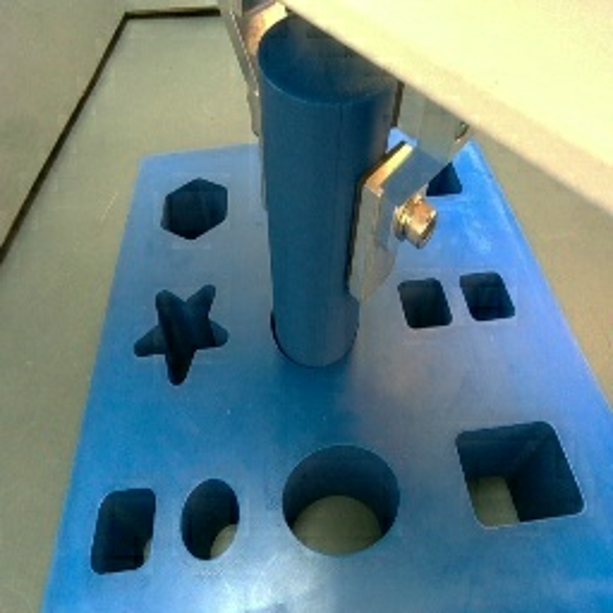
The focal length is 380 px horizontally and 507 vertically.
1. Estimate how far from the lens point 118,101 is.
Roughly 0.387 m from the viewpoint.
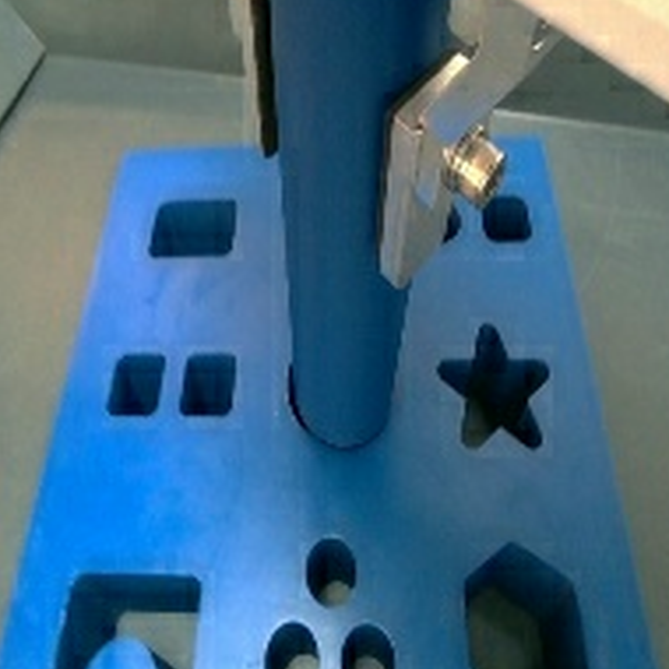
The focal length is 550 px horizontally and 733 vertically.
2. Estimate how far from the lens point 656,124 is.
Roughly 0.350 m from the viewpoint.
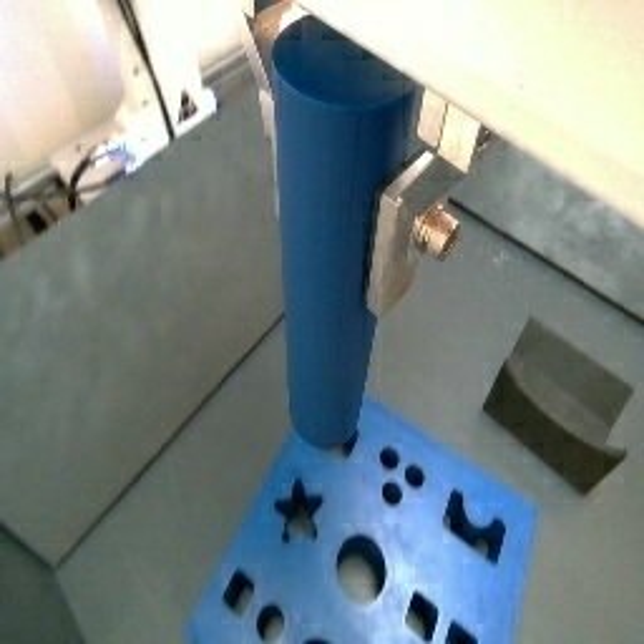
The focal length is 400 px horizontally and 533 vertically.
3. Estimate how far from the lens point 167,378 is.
Roughly 0.444 m from the viewpoint.
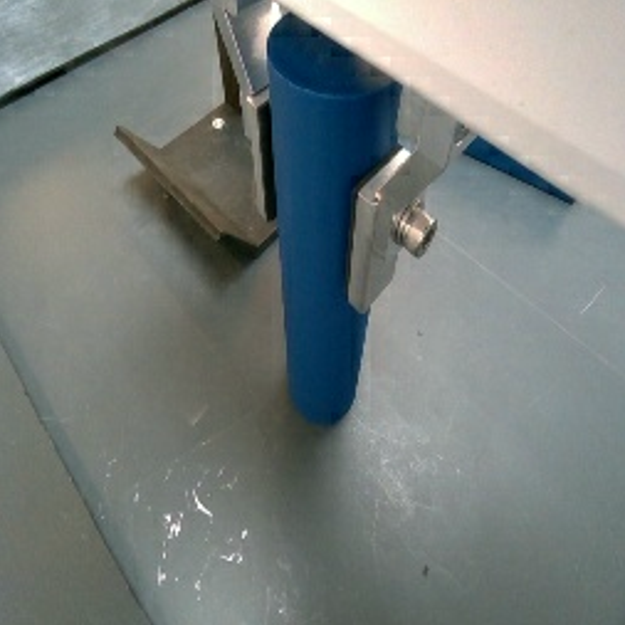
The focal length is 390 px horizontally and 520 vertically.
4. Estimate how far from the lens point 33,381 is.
Roughly 0.225 m from the viewpoint.
